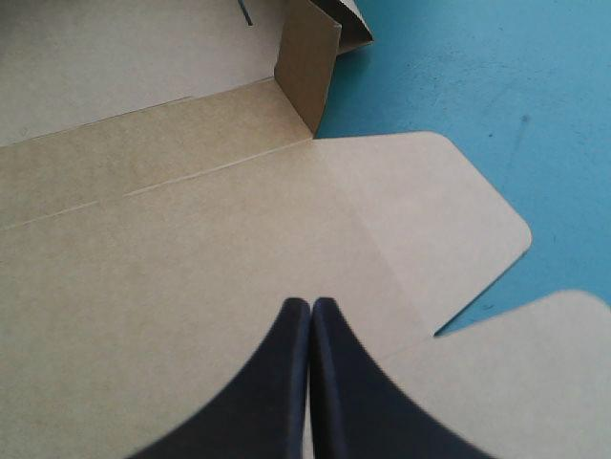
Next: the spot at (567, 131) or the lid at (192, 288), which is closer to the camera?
The lid at (192, 288).
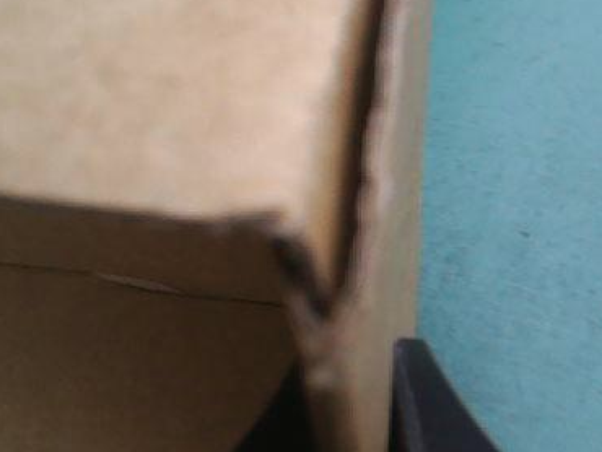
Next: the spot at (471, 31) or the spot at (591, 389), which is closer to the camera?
The spot at (591, 389).
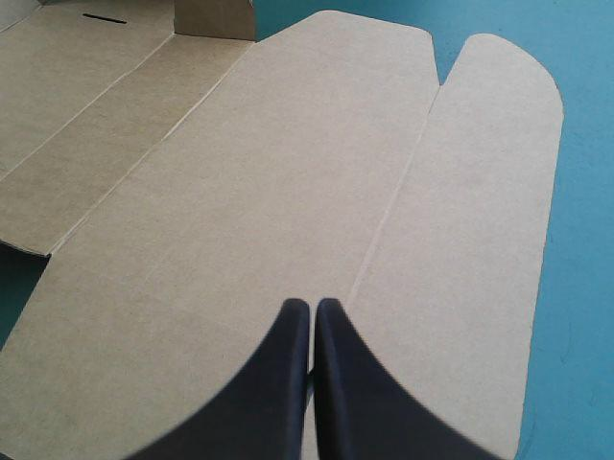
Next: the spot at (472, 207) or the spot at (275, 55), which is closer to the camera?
The spot at (472, 207).
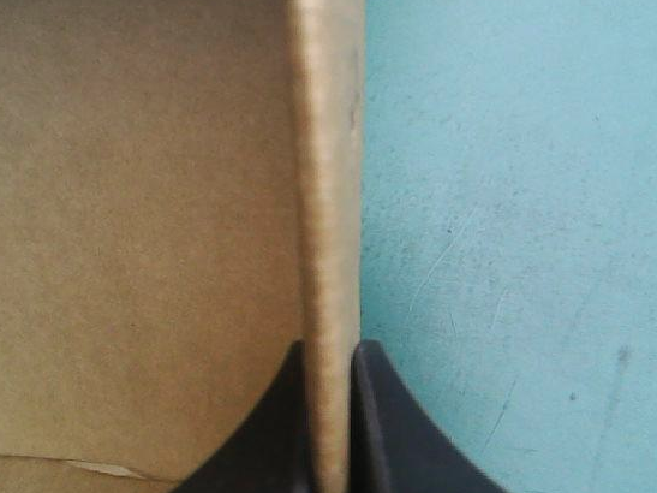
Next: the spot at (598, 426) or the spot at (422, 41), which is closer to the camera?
The spot at (598, 426).
